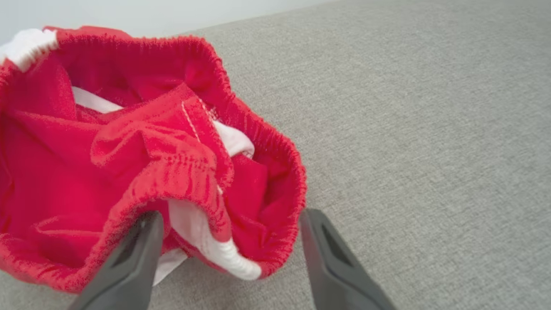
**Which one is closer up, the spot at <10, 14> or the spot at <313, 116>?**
The spot at <313, 116>.

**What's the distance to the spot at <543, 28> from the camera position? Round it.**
32cm.

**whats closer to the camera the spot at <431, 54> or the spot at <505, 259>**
The spot at <505, 259>.

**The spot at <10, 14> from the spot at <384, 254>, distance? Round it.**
45cm.

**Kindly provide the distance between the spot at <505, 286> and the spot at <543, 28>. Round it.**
26cm.

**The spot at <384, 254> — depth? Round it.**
16cm.

